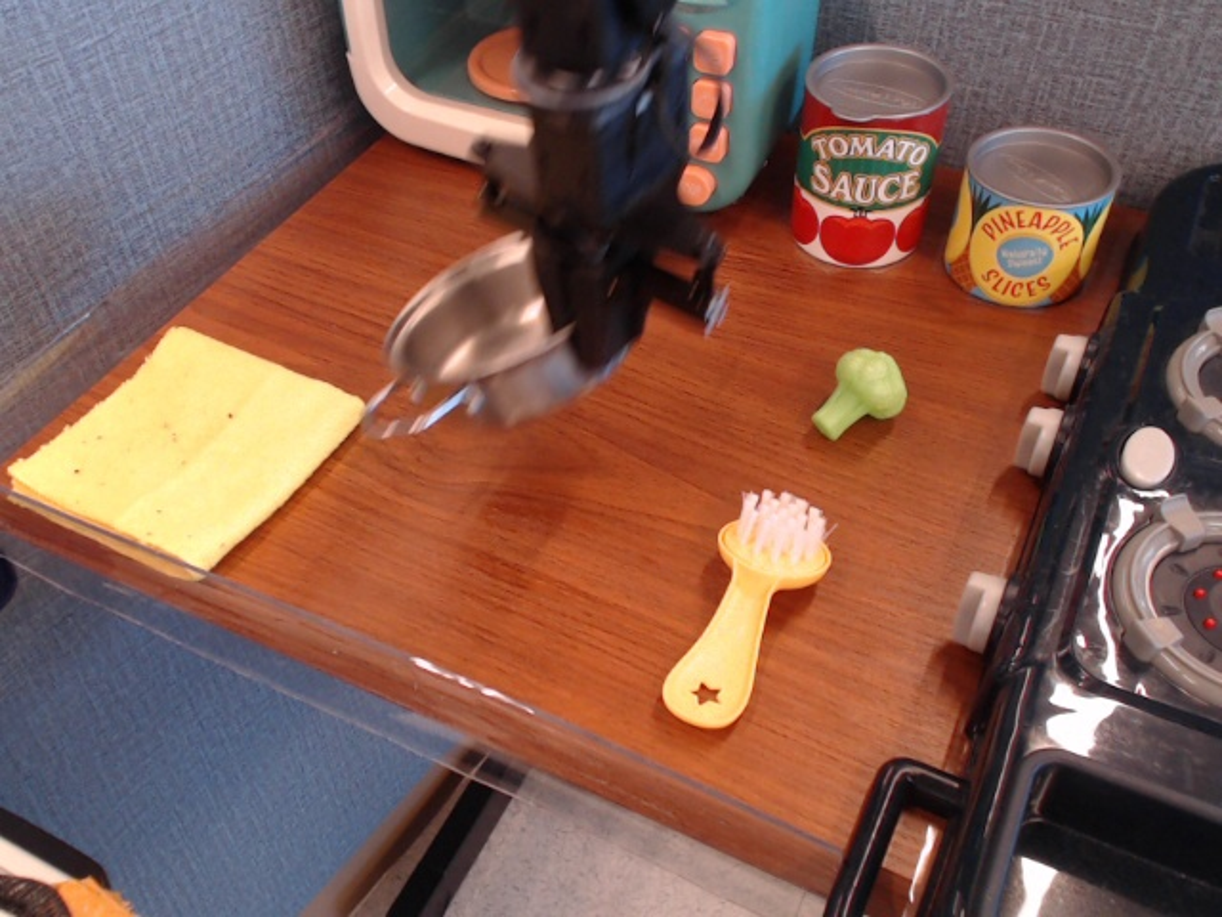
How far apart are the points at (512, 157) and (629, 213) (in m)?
0.051
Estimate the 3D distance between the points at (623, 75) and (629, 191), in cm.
4.1
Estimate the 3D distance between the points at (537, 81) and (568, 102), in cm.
1.3
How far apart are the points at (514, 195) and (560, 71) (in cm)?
7.7
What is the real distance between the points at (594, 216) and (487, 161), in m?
0.052
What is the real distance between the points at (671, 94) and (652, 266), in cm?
5.2
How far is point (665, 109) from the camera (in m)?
0.354
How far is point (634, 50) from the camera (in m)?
0.333
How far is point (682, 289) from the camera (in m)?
0.361
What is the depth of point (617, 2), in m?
0.314
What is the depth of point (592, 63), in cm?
32.0
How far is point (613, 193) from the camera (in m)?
0.354
